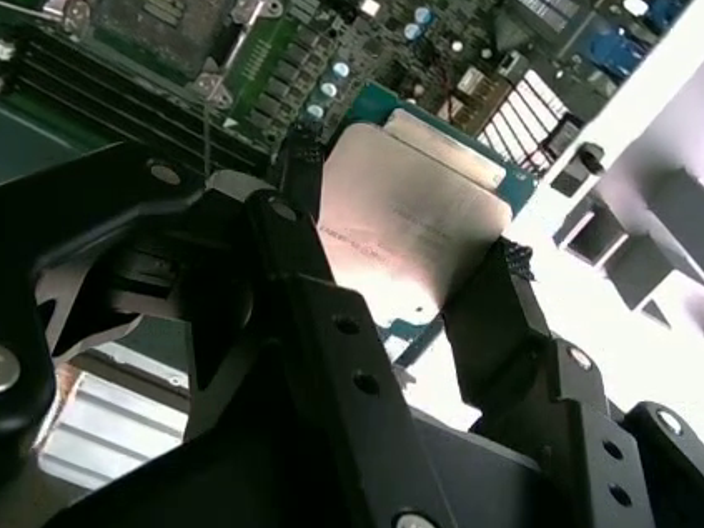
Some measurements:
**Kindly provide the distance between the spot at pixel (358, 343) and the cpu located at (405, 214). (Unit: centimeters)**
Around 7 centimetres.

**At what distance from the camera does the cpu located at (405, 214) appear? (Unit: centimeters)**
Roughly 15 centimetres from the viewpoint.

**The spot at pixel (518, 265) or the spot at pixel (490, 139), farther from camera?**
The spot at pixel (490, 139) is deeper.

